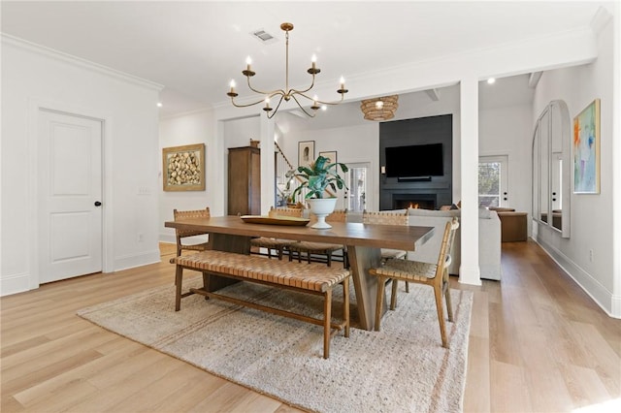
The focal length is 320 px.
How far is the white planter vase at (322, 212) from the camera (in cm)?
233.2
